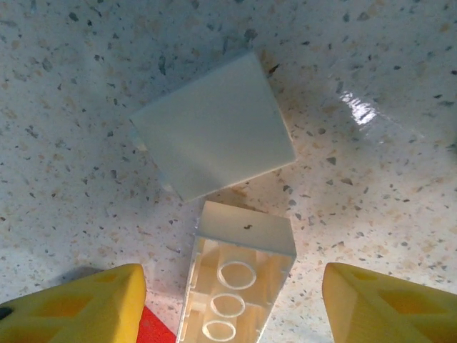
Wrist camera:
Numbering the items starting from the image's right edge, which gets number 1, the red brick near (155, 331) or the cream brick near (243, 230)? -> the cream brick
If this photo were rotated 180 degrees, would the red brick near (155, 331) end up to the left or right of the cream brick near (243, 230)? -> right
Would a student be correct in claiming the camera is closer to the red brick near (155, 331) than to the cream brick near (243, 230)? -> no
